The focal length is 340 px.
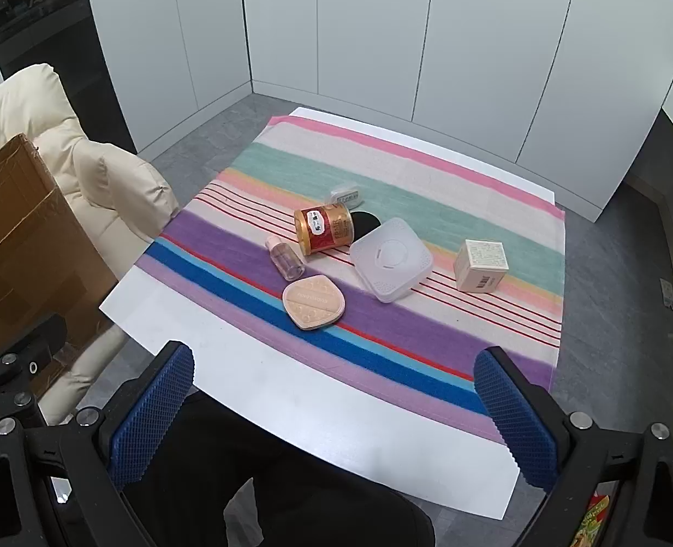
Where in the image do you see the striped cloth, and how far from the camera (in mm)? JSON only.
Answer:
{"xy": [439, 212], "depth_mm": 477}

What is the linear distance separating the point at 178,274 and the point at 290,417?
9.09 inches

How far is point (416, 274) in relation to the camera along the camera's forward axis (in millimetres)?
367

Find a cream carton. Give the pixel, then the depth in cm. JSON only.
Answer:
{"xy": [481, 265], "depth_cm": 36.1}

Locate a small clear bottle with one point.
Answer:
(285,261)

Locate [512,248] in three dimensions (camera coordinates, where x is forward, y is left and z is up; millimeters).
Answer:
(441, -256, 33)

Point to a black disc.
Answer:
(365, 221)

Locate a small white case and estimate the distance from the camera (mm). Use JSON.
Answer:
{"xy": [345, 195], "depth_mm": 450}

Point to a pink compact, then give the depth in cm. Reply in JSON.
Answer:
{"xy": [314, 302], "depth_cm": 36.9}

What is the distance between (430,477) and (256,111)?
1624 mm

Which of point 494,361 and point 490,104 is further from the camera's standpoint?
point 490,104

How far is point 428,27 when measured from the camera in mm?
926

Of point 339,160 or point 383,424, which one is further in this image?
point 339,160

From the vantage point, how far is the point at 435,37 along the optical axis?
0.947 metres

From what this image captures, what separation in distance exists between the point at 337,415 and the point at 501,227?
35.6cm

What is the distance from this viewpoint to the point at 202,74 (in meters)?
1.240

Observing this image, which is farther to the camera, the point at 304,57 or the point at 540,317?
the point at 304,57

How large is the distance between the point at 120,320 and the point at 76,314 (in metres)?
0.071

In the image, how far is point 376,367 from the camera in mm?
346

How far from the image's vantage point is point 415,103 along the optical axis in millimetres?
1214

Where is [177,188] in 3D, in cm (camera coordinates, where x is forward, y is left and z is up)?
(116.6, 61.5, 32.3)

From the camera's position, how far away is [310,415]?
1.039 feet

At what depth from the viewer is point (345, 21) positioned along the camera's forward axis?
1056mm
